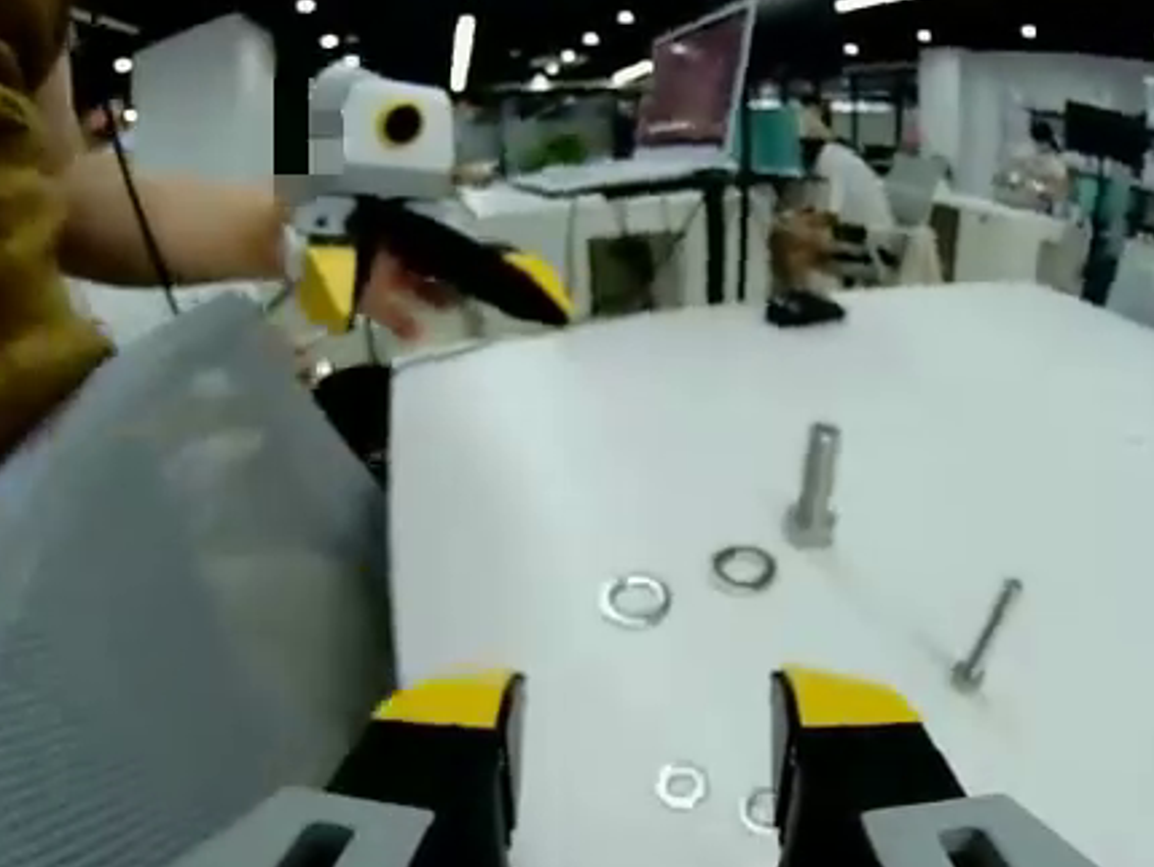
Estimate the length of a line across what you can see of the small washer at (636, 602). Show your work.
Actual size ≈ 3.4 cm
Edges: (599, 602), (669, 602)
Size in pixels = 669 - 599 = 70 px
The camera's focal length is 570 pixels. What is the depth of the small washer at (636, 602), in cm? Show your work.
Distance = focal length · actual size / size in pixels = 570 · 3.4 / 70 = 27.7 cm
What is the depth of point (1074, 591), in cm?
23.1
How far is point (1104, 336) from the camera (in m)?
0.611
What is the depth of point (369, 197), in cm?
25.3
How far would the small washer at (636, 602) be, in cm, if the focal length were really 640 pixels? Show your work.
Distance = focal length · actual size / size in pixels = 640 · 3.4 / 70 = 31.1 cm
